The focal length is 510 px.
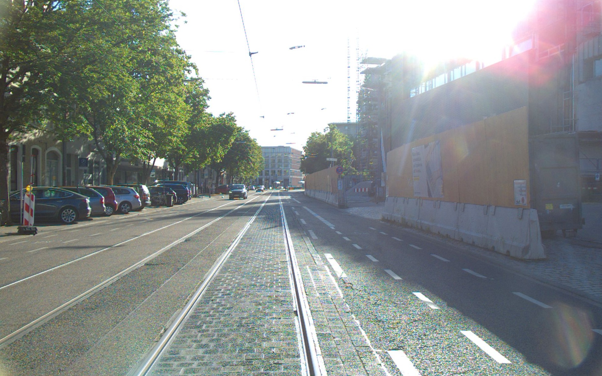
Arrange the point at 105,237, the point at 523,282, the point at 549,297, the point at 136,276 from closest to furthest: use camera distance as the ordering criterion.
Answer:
1. the point at 549,297
2. the point at 523,282
3. the point at 136,276
4. the point at 105,237

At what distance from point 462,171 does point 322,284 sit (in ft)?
25.9

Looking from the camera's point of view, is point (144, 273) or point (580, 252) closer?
point (144, 273)

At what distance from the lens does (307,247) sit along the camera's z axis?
40.5 feet

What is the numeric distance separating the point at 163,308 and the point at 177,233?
32.2 feet

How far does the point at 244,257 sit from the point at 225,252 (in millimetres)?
846

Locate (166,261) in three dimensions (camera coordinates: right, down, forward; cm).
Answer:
(-268, 141, 1032)

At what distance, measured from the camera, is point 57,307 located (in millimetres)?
6649

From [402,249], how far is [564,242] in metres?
4.06

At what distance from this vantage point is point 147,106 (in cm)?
3338

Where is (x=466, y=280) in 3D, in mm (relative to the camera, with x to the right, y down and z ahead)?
(2631, 1400, 8163)

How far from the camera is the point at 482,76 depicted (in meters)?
52.2

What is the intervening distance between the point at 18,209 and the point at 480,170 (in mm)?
17657

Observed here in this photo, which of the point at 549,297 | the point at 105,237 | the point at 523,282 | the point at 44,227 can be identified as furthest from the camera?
the point at 44,227

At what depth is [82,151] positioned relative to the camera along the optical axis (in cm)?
3896

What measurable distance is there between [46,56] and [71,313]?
15397mm

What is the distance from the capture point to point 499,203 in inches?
473

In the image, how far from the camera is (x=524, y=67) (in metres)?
45.6

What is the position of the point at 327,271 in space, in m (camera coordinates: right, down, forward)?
(0.47, 1.39, 9.04)

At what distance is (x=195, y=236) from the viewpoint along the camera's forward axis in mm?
15262

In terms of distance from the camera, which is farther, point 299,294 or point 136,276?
point 136,276

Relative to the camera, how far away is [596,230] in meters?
14.1

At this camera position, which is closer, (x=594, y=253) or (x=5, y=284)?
(x=5, y=284)
